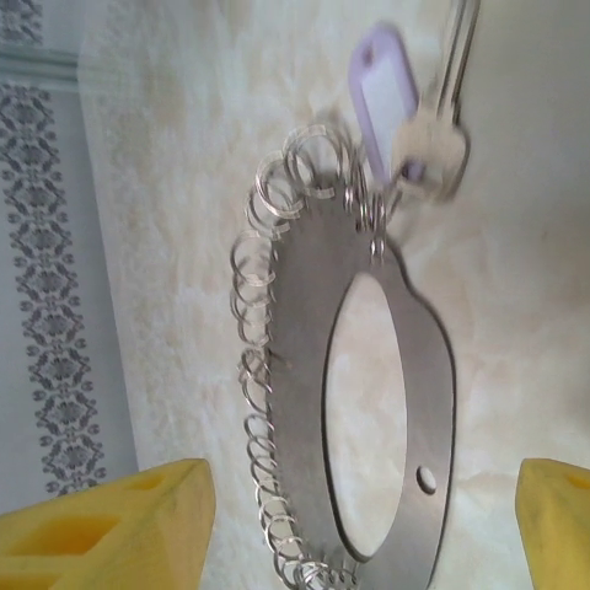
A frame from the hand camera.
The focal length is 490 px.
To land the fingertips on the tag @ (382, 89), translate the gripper 0.01 m right, 0.07 m up and 0.09 m forward.
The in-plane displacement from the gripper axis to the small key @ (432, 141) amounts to 0.02 m right and 0.05 m up.
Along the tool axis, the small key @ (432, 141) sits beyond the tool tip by 0.07 m.
